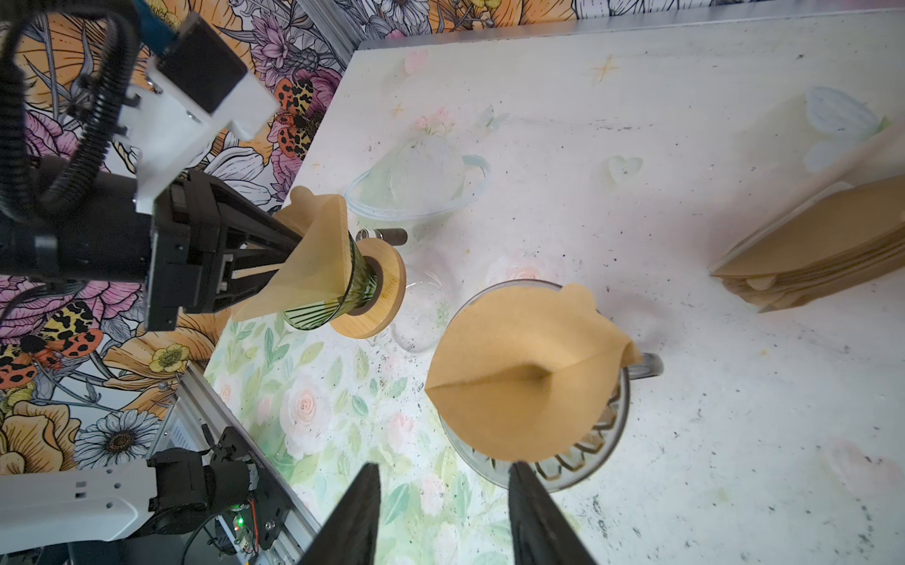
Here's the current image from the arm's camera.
Prompt: How far left/right must the TCP travel to sit in line with the brown paper coffee filter at <529, 358>?
Response: right: 6.2 centimeters

Prompt: Distance the end effector must still advance to come level with the brown paper coffee filter at <529, 358>?
Response: around 11.9 centimeters

